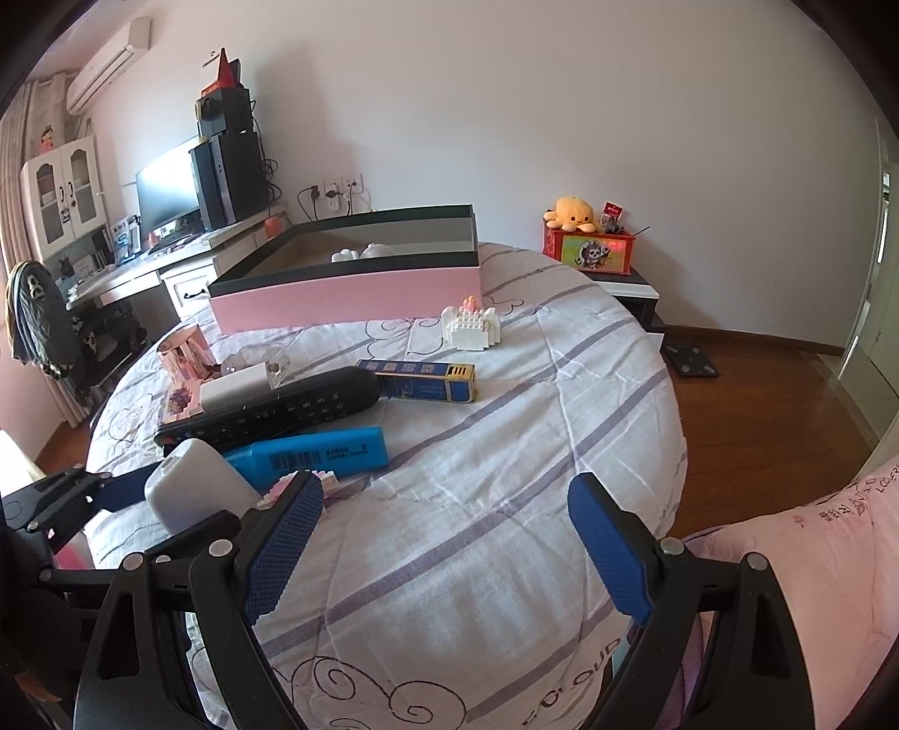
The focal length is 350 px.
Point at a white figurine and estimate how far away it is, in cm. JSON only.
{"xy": [470, 328], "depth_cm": 24.7}
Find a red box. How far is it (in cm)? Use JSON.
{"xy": [588, 252], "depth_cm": 112.8}
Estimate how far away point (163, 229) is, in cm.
129.1
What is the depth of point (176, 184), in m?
1.040
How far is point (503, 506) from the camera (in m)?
0.151
